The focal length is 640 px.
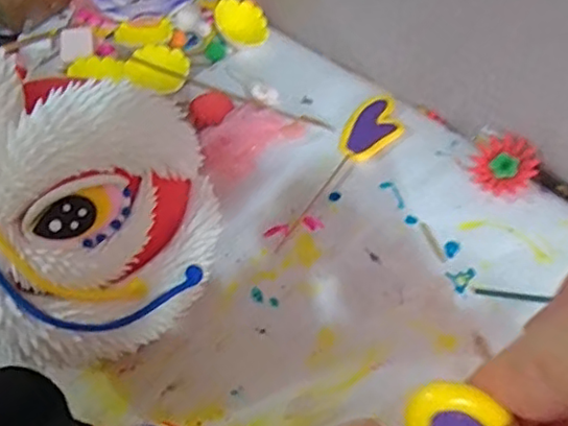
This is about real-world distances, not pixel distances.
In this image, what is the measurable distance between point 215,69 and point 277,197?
0.545ft

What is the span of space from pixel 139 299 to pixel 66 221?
0.064 m

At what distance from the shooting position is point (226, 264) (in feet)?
1.520

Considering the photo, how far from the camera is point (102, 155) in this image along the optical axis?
357 mm

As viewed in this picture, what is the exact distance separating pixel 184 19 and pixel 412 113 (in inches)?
9.70

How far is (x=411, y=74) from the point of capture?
1.834 feet

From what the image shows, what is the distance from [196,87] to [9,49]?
19.5cm

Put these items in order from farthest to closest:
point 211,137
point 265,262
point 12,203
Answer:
1. point 211,137
2. point 265,262
3. point 12,203

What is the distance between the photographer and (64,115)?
345mm

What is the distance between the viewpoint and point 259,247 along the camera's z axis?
1.558 feet

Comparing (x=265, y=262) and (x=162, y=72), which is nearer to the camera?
(x=265, y=262)

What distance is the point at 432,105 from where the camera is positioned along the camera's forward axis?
1.830 feet

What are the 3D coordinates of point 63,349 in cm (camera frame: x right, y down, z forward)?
(-12.6, 7.8, 36.8)

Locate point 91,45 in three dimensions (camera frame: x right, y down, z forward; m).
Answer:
(-0.190, -0.166, 0.617)

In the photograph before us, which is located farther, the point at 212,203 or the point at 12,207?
the point at 212,203

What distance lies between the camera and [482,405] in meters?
0.144

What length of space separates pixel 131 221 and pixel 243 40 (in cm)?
29.3

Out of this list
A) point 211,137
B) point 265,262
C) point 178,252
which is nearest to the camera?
point 178,252

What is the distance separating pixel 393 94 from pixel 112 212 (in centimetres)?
30.1

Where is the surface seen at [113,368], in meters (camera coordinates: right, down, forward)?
(-0.109, 0.099, 0.415)

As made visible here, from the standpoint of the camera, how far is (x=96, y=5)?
0.615 metres

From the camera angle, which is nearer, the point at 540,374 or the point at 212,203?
the point at 540,374

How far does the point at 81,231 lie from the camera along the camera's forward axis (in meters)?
0.369
